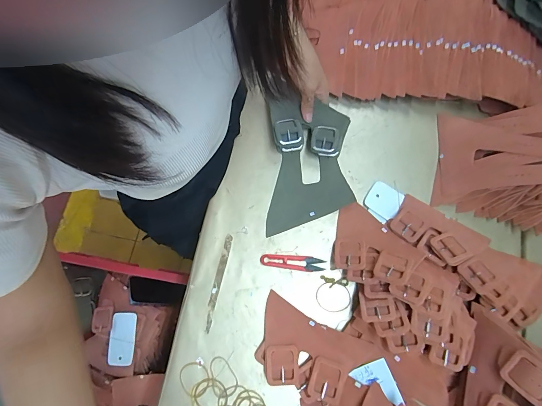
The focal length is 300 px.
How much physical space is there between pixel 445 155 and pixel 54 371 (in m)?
0.62

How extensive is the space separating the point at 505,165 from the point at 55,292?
2.056 feet

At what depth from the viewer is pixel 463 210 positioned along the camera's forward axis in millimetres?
506

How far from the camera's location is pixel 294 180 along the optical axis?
1.697 ft

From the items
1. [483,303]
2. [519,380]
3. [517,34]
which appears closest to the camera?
[519,380]

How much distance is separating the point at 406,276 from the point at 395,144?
0.24 meters

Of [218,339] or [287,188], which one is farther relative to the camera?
[287,188]

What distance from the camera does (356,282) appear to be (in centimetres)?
46.0

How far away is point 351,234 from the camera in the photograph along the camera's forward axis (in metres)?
0.49

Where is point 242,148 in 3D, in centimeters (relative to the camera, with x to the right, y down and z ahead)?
(-4.9, -9.5, 52.1)

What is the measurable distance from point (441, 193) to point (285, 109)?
30.4 centimetres

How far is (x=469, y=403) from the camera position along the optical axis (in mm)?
403

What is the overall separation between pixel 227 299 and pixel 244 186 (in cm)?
18.4

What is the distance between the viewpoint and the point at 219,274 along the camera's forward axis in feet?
1.56

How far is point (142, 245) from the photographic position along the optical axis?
117.7 cm

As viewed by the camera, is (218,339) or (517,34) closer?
(218,339)

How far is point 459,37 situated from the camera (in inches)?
20.04

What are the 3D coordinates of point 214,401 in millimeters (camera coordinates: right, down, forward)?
(-80, 281, 428)

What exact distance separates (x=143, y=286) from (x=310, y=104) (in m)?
0.53

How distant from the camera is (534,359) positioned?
1.204 ft

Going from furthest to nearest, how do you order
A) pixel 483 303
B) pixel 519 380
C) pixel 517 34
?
pixel 517 34
pixel 483 303
pixel 519 380

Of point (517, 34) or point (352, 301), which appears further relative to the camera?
point (517, 34)

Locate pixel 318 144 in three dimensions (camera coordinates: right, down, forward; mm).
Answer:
(79, -99, 504)
